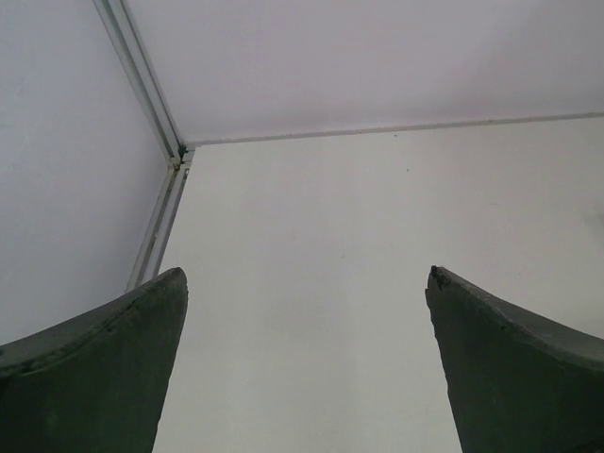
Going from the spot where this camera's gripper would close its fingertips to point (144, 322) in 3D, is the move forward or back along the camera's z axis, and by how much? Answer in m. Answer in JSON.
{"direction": "back", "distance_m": 0.038}

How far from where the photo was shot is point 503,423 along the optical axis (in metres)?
0.090

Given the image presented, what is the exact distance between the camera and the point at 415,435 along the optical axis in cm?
36.9

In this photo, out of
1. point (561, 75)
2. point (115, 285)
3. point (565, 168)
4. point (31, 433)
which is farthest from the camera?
point (561, 75)

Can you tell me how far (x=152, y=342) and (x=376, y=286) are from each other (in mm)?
385

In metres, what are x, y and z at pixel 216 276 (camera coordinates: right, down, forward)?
(-0.107, 0.063, 0.512)

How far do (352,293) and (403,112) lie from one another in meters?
0.350

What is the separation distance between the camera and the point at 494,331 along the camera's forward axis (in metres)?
0.094

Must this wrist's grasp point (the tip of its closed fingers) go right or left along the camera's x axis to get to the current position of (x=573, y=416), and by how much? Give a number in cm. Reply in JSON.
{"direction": "right", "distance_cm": 4.3}

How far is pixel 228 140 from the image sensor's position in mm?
724

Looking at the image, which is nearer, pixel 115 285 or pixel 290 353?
pixel 290 353

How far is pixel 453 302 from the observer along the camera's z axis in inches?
4.78

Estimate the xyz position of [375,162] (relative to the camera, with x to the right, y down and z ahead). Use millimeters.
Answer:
(112, -98, 620)

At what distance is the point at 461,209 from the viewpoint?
1.768 ft

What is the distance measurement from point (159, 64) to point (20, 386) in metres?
0.640

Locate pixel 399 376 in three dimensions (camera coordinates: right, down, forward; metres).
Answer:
(0.099, 0.151, 0.407)

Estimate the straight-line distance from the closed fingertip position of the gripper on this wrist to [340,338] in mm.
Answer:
311

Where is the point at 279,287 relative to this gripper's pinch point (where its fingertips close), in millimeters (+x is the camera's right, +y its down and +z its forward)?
(-28, 55, 343)

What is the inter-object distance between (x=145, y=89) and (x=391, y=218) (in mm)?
424

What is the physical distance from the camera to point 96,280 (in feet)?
1.593

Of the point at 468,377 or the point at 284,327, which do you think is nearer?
the point at 468,377

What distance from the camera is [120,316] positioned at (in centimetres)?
9.8

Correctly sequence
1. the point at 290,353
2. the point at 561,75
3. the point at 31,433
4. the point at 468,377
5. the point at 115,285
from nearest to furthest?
the point at 31,433
the point at 468,377
the point at 290,353
the point at 115,285
the point at 561,75

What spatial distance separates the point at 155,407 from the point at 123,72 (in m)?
0.566

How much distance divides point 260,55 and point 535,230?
0.453m

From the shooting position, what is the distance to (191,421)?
40.0 cm
